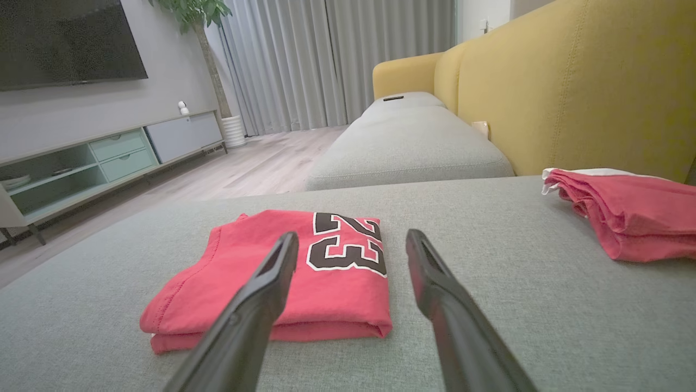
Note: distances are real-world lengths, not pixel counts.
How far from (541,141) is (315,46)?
11.885ft

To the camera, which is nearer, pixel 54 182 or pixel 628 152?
pixel 628 152

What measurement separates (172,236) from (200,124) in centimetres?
280.4

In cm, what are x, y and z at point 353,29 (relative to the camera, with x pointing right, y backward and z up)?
(6.0, -329.1, 233.5)

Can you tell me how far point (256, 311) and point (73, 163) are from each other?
7.967 ft

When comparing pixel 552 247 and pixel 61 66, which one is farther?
pixel 61 66

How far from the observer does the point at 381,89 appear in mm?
2767

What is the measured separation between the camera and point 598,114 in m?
0.49

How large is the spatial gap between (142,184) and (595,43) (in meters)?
3.01

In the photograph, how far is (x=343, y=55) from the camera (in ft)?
11.29

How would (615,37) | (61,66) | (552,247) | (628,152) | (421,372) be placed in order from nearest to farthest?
(421,372) < (552,247) < (615,37) < (628,152) < (61,66)

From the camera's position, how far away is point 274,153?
2.71m

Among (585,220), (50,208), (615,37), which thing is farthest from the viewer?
(50,208)

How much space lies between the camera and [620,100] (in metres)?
0.47

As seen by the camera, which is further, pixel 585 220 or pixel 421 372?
pixel 585 220

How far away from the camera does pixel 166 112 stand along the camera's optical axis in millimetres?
2719

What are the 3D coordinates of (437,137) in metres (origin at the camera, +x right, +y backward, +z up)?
(0.268, -0.799, 0.239)

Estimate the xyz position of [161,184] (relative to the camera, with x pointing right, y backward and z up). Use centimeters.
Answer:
(-159.7, -226.3, 27.8)

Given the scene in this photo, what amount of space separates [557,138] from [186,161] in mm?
3428

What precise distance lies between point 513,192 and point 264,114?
13.667 feet

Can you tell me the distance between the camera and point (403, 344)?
0.20m

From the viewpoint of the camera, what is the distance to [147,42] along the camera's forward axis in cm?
250.1

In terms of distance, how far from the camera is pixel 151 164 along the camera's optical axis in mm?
2173
